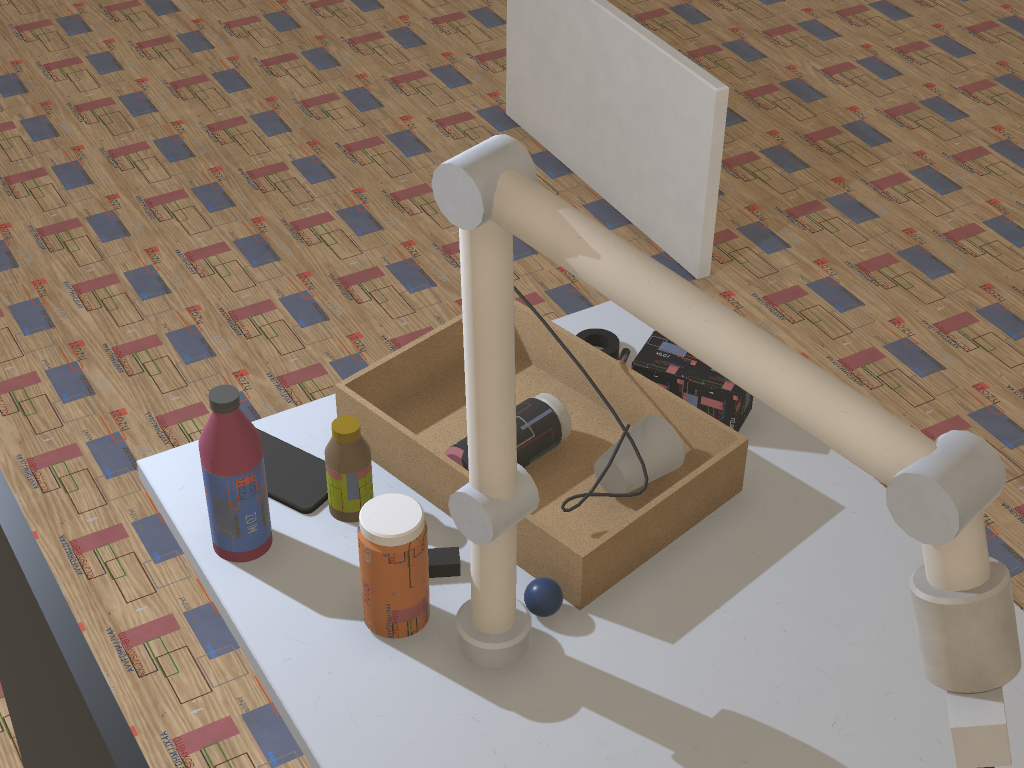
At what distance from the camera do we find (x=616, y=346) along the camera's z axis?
196.8 cm

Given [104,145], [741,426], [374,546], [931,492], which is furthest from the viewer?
[104,145]

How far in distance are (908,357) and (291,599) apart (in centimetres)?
195.6

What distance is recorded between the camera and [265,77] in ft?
13.803

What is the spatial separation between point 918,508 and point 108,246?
276.7 cm

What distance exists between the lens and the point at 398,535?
153.1 centimetres

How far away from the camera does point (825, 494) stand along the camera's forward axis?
1792 mm

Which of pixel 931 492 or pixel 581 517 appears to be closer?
pixel 931 492

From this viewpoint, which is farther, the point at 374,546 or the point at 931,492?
the point at 374,546

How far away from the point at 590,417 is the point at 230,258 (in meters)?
1.838

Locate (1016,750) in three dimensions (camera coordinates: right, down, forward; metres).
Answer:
(0.470, 0.341, 1.518)

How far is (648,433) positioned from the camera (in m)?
1.766

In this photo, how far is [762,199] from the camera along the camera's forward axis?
12.359ft

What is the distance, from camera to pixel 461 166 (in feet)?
4.132

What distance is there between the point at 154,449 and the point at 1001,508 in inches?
61.59

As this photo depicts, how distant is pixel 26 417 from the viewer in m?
3.126

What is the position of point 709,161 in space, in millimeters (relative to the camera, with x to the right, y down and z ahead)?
(403, -454, 3321)

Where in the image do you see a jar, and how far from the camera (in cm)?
(394, 565), 154.9 cm
